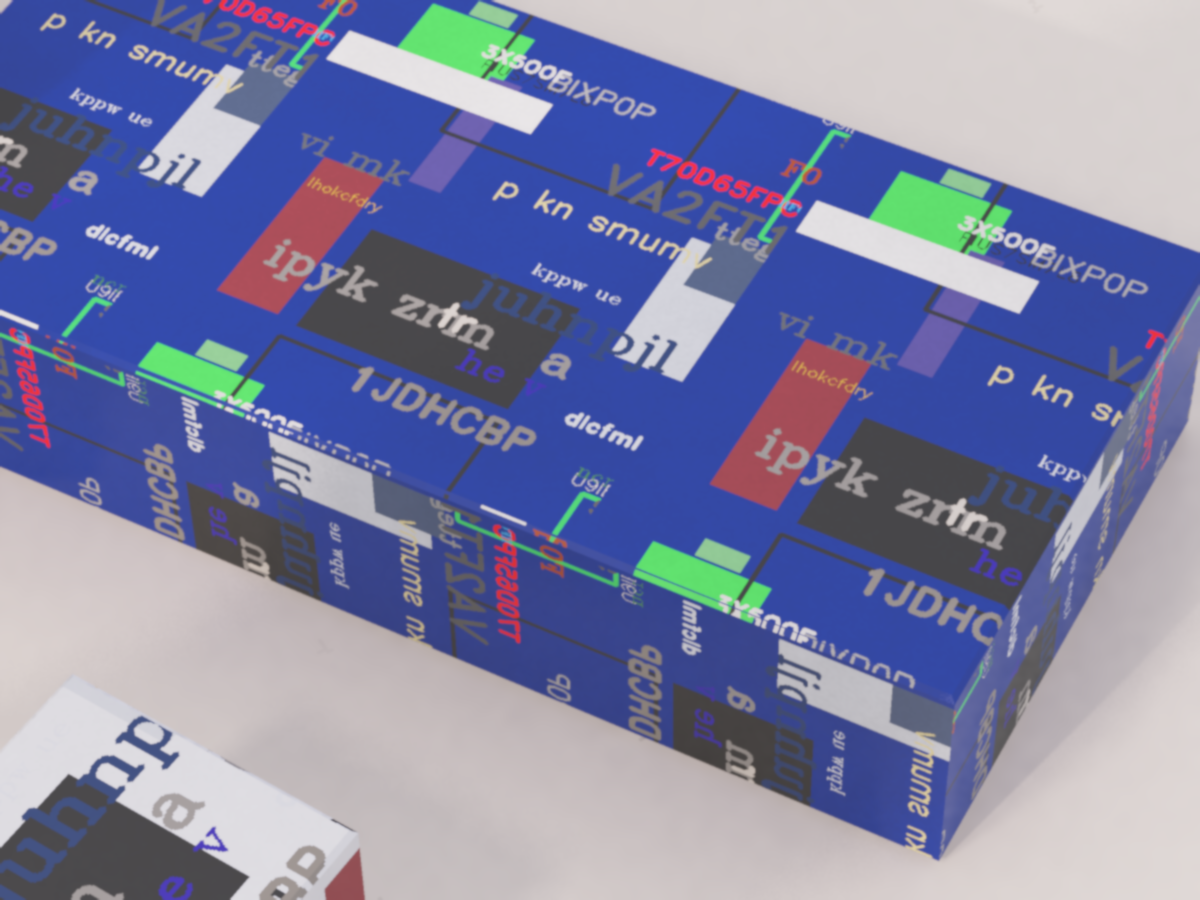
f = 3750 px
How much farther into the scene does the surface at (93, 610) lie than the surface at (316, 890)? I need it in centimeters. 7.7
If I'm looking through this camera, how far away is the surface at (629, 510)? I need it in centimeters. 51.4
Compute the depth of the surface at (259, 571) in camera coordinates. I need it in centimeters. 55.4
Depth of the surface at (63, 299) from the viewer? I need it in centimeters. 54.1
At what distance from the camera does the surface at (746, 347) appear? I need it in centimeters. 53.3
